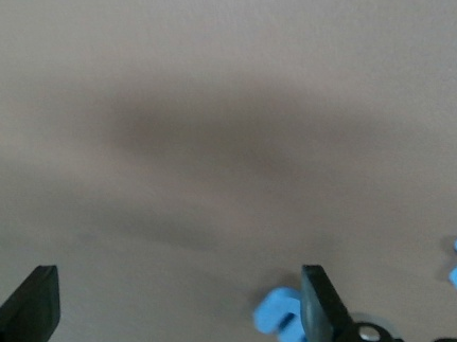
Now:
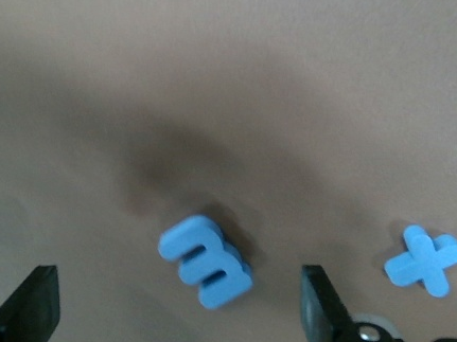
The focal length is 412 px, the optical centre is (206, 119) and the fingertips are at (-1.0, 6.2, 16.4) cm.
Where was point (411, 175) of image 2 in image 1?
[451, 182]
